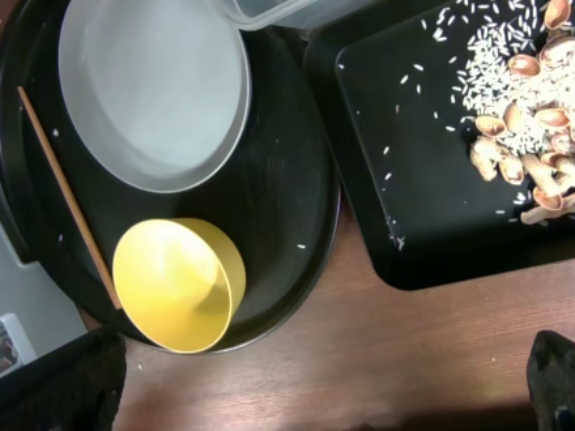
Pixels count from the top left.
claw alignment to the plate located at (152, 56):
Left 14.8 cm, up 2.9 cm
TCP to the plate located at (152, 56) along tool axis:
30.1 cm
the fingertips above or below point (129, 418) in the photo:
Above
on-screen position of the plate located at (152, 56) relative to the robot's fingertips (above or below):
Above
